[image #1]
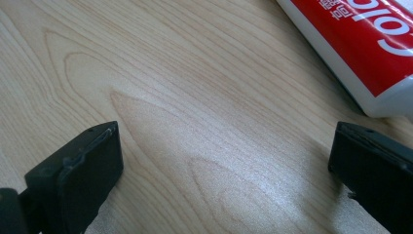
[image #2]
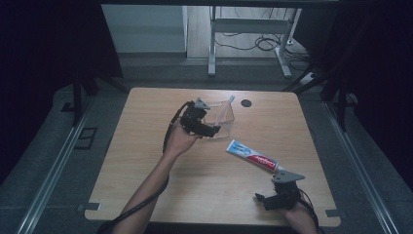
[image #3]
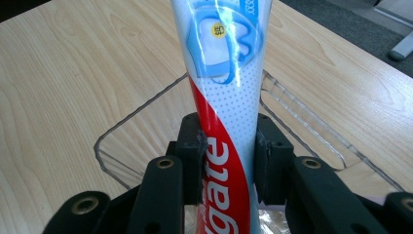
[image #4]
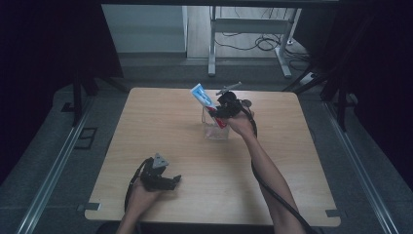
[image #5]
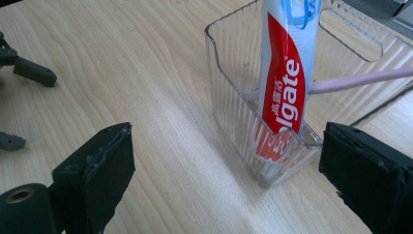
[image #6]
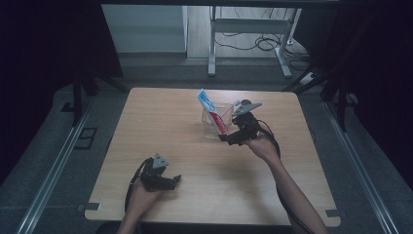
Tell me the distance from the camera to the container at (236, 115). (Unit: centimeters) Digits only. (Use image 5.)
18.1
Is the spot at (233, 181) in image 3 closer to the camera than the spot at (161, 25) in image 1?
yes
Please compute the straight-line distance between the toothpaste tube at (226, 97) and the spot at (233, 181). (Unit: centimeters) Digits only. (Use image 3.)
3.2
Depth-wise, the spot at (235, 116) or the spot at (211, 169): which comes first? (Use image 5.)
spot at (235, 116)
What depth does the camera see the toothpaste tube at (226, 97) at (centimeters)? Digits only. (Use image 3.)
7.6
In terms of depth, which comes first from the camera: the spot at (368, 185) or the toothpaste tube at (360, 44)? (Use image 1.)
spot at (368, 185)
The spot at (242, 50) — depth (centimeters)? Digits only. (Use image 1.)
12.8
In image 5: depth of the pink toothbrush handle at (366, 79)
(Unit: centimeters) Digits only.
15.0
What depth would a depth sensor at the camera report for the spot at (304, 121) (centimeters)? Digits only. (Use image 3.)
21.7
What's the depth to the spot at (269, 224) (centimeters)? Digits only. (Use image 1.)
8.6
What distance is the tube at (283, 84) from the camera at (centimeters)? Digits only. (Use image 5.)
15.7
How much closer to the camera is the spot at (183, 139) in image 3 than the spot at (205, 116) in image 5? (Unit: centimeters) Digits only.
16.6
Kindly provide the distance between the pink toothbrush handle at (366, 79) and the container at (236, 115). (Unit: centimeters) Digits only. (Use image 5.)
9.2
